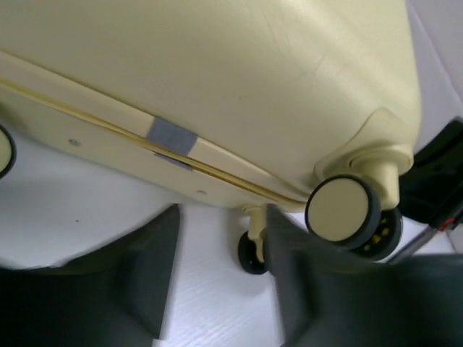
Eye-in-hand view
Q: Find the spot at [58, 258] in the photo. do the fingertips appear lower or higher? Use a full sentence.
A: The fingertips are higher in the photo.
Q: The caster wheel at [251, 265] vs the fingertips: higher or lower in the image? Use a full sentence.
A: In the image, the caster wheel at [251, 265] appears lower than the fingertips.
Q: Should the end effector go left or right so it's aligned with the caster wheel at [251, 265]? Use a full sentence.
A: In this image, the caster wheel at [251, 265] sits on the gripper's right.
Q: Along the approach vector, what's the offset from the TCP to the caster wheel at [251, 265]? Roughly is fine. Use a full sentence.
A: Along the gripper's pointing direction, the caster wheel at [251, 265] lies ahead of the fingertips by 5 centimeters.
